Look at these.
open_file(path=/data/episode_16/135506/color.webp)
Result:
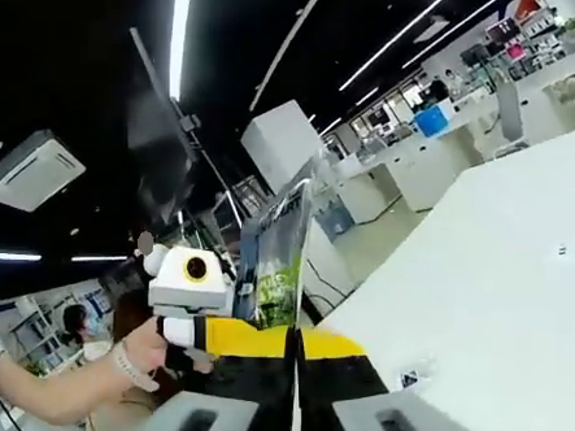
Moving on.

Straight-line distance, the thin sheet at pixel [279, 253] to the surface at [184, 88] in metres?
About 3.12 m apart.
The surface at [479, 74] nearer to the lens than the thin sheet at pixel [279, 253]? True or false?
false
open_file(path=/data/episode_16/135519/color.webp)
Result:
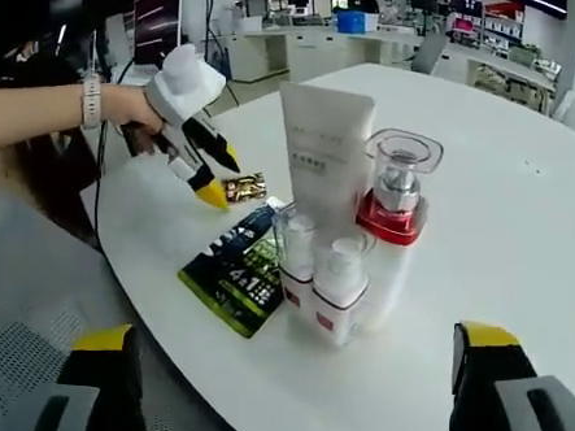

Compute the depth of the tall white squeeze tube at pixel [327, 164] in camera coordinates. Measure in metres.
Somewhere near 0.15 m.
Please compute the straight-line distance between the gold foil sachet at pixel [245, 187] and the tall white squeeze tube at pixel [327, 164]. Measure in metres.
About 0.24 m, straight-line.
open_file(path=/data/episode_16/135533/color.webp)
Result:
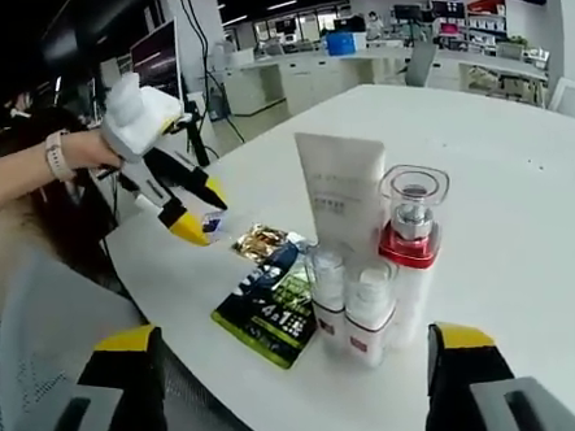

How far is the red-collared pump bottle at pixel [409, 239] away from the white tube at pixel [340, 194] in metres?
0.05 m
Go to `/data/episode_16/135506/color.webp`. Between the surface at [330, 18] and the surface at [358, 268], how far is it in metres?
About 2.98 m, straight-line.
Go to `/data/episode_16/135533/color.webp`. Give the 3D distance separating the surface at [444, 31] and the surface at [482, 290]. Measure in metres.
About 4.71 m, straight-line.
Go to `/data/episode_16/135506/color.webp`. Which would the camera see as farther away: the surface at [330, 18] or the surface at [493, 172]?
the surface at [330, 18]
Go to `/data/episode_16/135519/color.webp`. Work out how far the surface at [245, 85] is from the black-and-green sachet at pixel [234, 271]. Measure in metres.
~3.44 m
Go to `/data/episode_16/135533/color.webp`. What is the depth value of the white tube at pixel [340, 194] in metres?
Depth: 0.16 m.
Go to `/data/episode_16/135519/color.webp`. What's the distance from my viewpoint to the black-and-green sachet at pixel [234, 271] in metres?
About 0.27 m from the camera.
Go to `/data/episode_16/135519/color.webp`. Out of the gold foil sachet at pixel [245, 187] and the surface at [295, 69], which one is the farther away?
The surface at [295, 69], it's more distant.
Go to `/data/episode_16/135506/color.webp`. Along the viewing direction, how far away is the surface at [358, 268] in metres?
Estimated at 2.51 m.
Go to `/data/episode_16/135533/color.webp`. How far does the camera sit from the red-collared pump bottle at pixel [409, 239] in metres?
Maybe 0.15 m.
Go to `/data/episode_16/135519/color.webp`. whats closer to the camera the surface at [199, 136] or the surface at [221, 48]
I'd say the surface at [199, 136].
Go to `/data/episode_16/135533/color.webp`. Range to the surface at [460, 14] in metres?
Maybe 2.77 m.
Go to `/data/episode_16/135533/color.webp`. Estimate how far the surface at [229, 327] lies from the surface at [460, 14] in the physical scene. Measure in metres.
That's roughly 4.95 m.
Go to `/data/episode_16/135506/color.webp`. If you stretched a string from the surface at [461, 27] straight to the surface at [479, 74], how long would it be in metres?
Roughly 1.10 m.
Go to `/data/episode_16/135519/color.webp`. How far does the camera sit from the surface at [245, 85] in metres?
Around 3.21 m.
